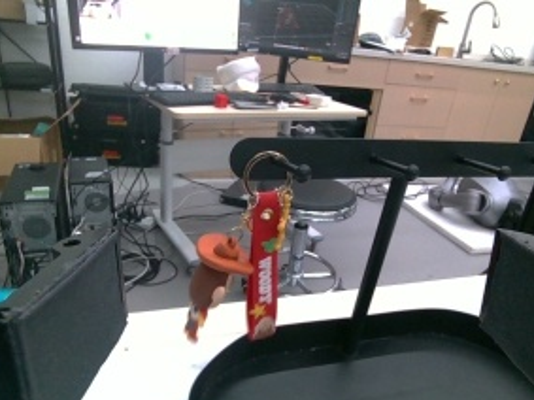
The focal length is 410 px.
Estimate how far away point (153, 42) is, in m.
1.451
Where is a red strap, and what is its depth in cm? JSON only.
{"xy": [267, 212], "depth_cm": 24.9}
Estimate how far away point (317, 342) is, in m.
0.353
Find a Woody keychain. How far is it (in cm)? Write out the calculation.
Location: (227, 261)
Opposite edges: (197, 241), (277, 251)
Apparent size = sqrt((277 - 197)**2 + (251 - 241)**2) = 81 px
Real size ~ 5.5 cm
Distance = focal length * real size / apparent size = 410 * 5.5 / 81 = 27.8 cm
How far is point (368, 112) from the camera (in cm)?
272.6
